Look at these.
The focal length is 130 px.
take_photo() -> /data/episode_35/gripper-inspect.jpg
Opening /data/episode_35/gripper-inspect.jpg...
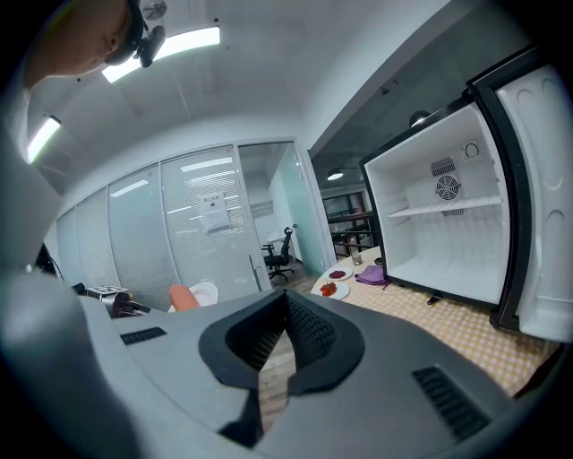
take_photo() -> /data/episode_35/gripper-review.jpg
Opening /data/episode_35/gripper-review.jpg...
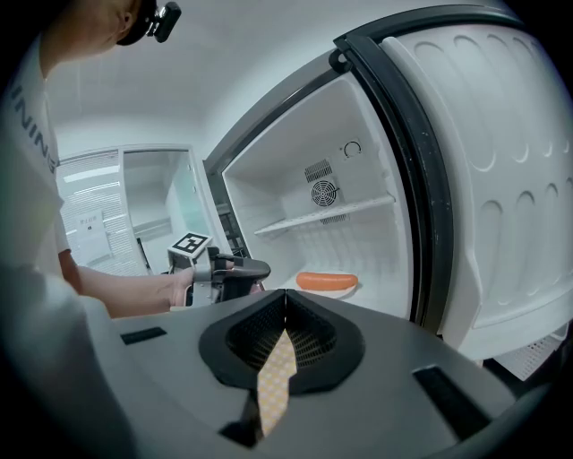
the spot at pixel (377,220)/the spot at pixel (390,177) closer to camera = spot at pixel (390,177)
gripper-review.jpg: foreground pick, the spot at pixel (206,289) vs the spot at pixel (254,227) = spot at pixel (206,289)
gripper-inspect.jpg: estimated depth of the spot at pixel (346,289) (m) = 0.48
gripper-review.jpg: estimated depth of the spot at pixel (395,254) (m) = 0.31
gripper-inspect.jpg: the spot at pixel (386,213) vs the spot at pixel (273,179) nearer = spot at pixel (386,213)
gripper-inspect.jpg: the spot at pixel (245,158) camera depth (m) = 1.90
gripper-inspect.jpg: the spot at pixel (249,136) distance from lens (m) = 1.60
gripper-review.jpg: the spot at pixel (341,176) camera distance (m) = 0.35
